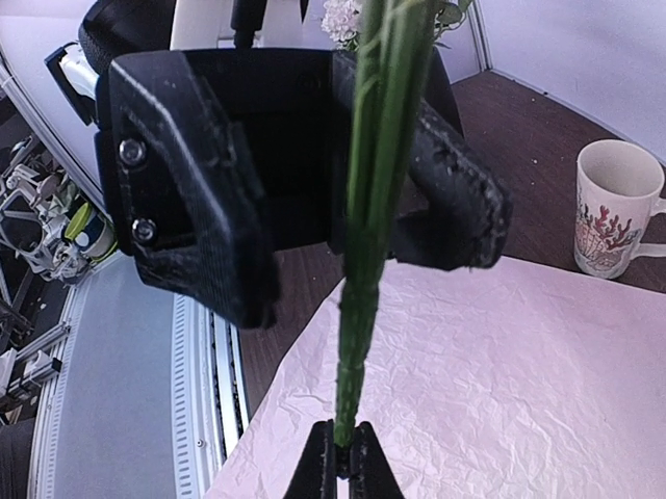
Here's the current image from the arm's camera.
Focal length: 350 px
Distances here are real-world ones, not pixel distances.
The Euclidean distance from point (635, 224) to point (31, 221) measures 259.5 cm.
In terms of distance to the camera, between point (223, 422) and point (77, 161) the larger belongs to point (77, 161).
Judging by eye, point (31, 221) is 162.3 cm from the camera.
